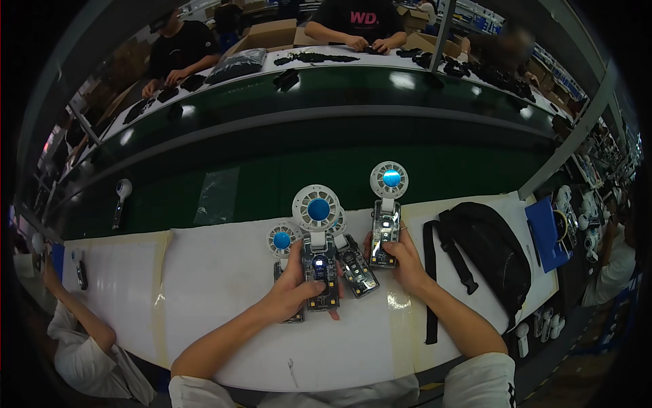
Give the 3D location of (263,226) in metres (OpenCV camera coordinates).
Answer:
(-0.128, 0.029, 0.387)

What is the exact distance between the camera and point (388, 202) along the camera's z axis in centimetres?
32.8

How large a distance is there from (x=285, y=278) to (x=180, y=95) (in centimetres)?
99.6

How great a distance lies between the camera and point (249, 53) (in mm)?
728

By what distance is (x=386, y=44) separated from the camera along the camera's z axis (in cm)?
78.1

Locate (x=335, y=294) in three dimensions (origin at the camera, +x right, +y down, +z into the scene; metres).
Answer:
(0.007, 0.111, 0.266)

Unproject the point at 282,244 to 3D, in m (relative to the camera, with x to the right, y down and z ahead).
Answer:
(-0.075, 0.052, 0.321)

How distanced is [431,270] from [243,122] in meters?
0.731

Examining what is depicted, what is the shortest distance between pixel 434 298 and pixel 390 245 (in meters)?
0.117

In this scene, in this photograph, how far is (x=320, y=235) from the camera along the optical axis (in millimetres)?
277

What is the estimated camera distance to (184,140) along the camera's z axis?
591mm

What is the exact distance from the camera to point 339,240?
348mm

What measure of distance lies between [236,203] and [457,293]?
0.496 m

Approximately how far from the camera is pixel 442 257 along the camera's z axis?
35.7cm

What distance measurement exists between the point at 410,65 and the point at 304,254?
1004 mm

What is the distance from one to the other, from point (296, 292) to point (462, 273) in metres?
0.319

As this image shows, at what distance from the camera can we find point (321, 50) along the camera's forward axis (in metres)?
0.824

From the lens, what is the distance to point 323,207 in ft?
0.841
